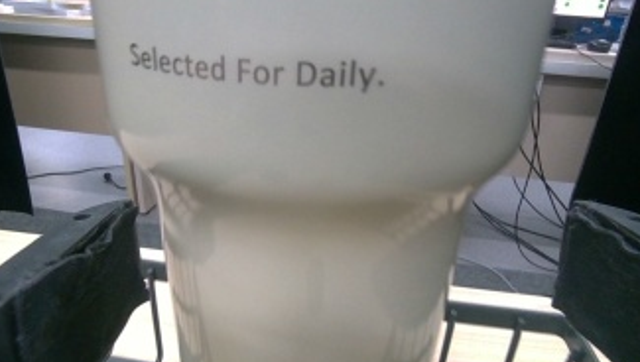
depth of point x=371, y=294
8.9 cm
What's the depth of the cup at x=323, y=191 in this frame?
7.2 cm
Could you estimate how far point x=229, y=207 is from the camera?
7.7 cm
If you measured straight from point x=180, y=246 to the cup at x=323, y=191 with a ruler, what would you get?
3.9 cm
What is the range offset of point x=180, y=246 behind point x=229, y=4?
3.1 cm
